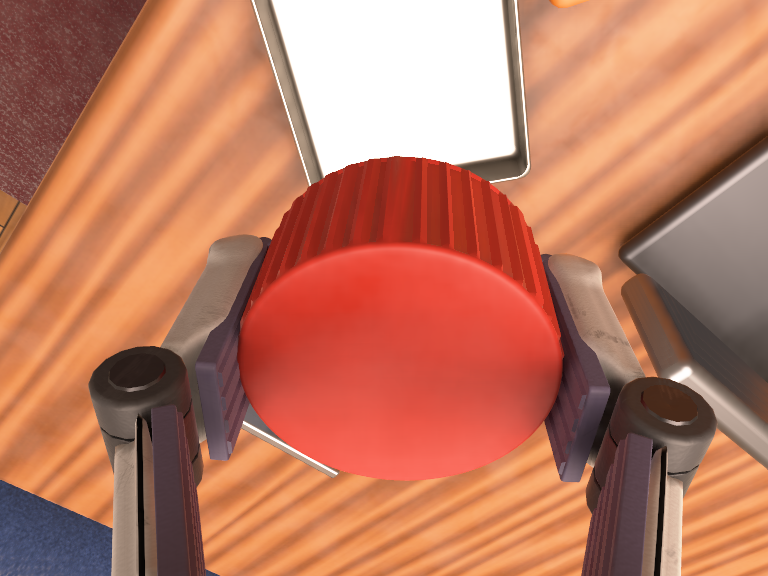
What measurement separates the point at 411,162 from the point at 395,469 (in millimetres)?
63

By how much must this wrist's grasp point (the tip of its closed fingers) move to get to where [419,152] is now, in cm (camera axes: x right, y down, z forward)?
(2.0, -9.6, 27.4)

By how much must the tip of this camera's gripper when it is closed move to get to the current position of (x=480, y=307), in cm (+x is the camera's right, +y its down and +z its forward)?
(1.2, -0.3, -3.2)

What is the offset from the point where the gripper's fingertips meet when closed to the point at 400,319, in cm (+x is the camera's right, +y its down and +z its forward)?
(-0.1, -0.1, -3.0)

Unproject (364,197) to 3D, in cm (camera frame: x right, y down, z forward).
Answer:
(-0.3, -1.6, 11.1)

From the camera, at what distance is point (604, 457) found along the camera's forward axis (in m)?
0.105

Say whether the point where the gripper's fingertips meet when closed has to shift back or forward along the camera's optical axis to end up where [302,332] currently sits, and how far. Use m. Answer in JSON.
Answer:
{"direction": "back", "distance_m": 0.027}

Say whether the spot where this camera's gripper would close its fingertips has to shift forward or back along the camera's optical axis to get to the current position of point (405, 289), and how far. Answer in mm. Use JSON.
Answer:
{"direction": "back", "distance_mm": 34}

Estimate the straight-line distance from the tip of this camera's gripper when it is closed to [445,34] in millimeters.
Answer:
279

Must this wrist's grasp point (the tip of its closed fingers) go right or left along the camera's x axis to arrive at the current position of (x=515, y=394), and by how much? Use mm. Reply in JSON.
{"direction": "right", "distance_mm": 21}

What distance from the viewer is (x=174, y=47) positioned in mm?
378

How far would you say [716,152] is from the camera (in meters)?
0.405

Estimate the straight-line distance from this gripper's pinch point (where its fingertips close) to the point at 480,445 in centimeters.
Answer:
3.2

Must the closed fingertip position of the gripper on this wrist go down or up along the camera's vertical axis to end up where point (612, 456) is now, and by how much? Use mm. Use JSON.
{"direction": "down", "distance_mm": 21}

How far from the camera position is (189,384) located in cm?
10.4

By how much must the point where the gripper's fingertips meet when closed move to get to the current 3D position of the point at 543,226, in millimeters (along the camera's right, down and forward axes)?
(110, -51, 307)

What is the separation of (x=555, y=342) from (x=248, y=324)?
0.175 ft

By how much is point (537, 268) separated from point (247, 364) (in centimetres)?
5.7

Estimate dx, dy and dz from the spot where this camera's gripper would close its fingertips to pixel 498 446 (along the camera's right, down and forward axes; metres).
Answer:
(0.019, 0.025, -0.012)

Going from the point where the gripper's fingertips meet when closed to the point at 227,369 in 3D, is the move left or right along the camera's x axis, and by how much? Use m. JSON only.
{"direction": "left", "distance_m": 0.031}
